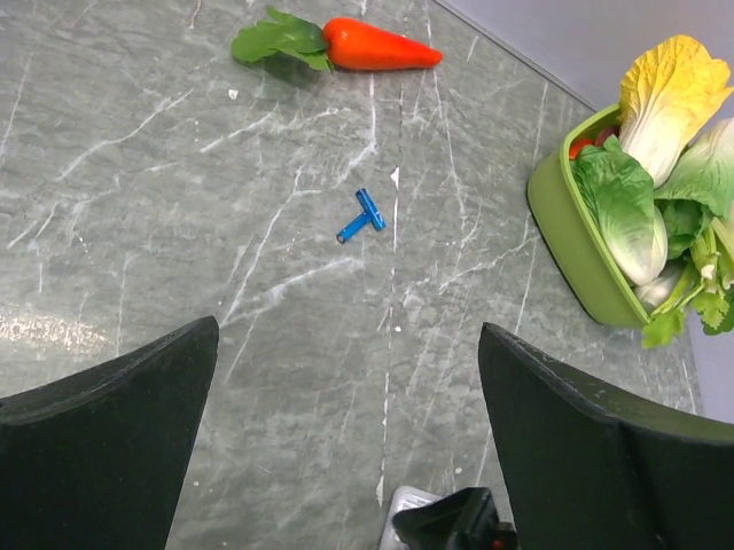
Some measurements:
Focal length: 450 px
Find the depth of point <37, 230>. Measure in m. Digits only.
0.288
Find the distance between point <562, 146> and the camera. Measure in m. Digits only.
0.519
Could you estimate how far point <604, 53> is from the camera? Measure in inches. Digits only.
26.7
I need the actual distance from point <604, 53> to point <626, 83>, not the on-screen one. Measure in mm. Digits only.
98
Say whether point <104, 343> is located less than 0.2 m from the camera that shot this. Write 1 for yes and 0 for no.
0
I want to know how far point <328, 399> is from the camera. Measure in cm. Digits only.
36.5
